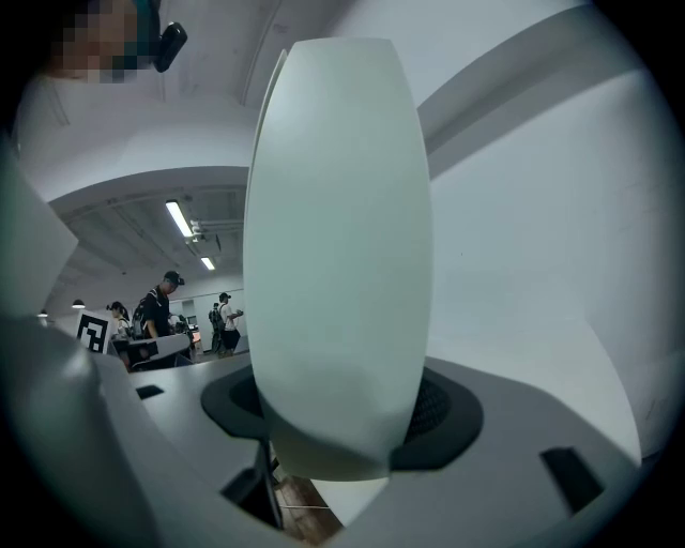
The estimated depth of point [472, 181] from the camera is 0.387 metres.
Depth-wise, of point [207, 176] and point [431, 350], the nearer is point [431, 350].
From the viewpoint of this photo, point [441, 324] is 0.549 metres away.
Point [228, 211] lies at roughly 2.712 metres from the camera.
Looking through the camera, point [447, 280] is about 0.516 metres away.
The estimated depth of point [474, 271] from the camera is 0.436 metres.
